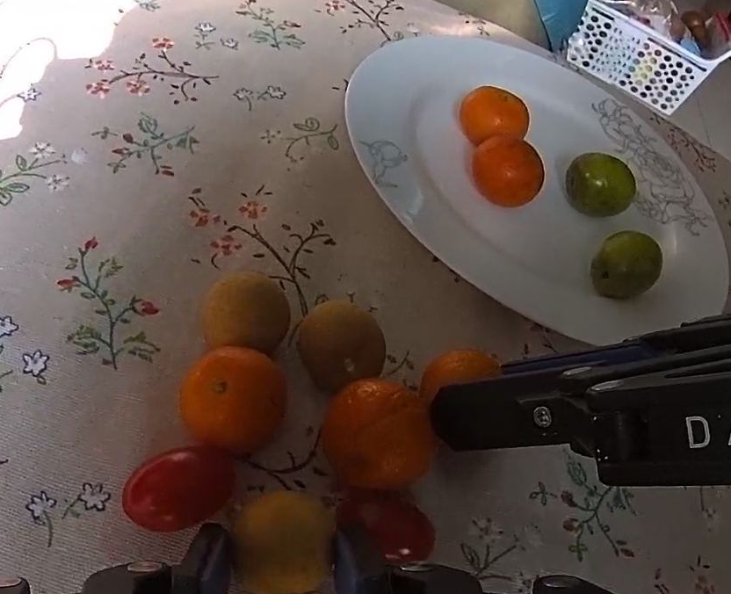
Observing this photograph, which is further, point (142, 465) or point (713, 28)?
point (713, 28)

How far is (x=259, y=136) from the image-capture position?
0.272 meters

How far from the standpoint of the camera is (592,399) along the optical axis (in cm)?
11.8

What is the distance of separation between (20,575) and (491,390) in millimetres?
131

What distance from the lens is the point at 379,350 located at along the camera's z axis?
0.200 meters

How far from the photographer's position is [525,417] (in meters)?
0.157

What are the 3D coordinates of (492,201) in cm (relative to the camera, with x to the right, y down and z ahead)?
(5.4, -4.1, 27.1)

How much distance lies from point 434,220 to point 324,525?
137mm

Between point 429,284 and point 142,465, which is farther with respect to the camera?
point 429,284

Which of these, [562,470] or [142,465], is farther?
[562,470]

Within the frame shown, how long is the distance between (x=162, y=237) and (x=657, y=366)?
16.6cm

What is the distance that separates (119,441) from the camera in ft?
0.562

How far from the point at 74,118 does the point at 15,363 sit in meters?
0.123

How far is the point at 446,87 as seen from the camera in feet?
1.055

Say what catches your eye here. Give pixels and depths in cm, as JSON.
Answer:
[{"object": "red tomato", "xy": [177, 488], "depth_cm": 15.1}, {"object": "white basket", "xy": [638, 54], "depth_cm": 116.0}, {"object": "small yellow fruit", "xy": [281, 540], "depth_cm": 13.9}]

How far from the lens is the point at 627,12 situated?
1106mm

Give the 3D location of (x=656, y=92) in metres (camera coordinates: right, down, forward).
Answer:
(0.602, -0.430, 1.213)

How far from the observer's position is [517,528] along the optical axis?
190 millimetres
